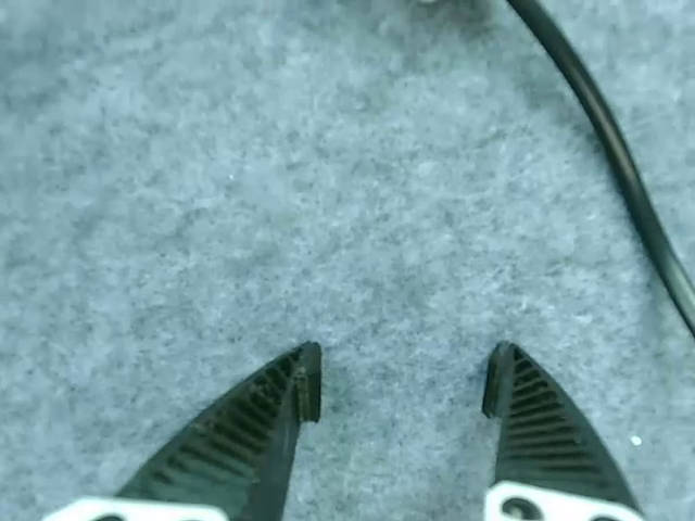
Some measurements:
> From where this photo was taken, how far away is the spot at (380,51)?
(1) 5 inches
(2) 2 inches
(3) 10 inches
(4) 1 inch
1
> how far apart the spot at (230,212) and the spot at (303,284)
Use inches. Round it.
1 inch
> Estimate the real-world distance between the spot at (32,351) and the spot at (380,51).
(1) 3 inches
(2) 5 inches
2
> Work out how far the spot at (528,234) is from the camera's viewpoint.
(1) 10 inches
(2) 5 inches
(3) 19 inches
2
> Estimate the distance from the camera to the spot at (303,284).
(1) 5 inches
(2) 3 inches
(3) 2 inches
1
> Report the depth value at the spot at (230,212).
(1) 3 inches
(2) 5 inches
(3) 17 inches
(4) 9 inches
2
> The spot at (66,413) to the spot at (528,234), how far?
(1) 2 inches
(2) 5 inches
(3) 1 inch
2
